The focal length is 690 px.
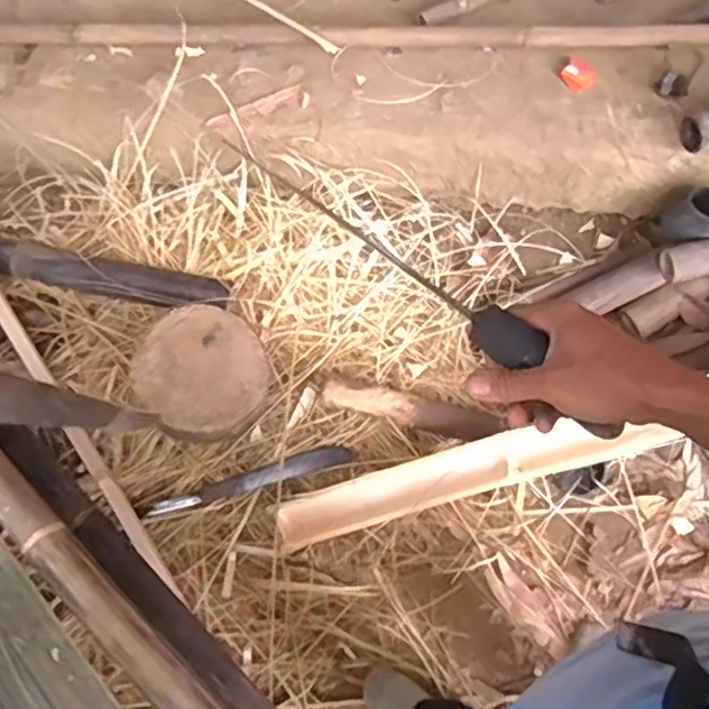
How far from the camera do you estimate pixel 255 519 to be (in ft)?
4.549

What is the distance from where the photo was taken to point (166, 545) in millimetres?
1375

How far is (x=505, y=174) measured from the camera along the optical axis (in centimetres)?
143.2

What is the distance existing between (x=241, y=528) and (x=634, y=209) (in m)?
1.048

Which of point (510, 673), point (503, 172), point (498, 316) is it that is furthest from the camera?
point (503, 172)

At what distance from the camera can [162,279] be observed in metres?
1.490

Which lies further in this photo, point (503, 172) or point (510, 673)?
point (503, 172)

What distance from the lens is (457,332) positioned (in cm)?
145.1

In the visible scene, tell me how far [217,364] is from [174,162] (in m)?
0.508

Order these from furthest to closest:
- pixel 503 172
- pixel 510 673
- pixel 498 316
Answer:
1. pixel 503 172
2. pixel 510 673
3. pixel 498 316

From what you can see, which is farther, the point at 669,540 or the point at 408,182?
the point at 408,182

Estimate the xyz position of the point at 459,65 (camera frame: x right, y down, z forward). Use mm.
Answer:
(227, -622, 1435)

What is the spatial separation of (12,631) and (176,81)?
3.422 ft

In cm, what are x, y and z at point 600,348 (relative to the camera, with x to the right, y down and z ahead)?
(16.2, -0.4, 44.2)

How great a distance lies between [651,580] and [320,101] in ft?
3.846

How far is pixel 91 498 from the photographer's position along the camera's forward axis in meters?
1.367

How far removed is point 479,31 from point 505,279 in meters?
0.530

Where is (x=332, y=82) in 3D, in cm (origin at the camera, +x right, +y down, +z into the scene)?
(-4.5, -58.4, 144.7)

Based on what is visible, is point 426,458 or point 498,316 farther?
point 426,458

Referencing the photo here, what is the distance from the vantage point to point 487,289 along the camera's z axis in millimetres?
1480

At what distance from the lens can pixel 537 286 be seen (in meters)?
1.490

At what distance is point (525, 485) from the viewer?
1.338 meters

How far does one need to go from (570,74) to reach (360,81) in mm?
439
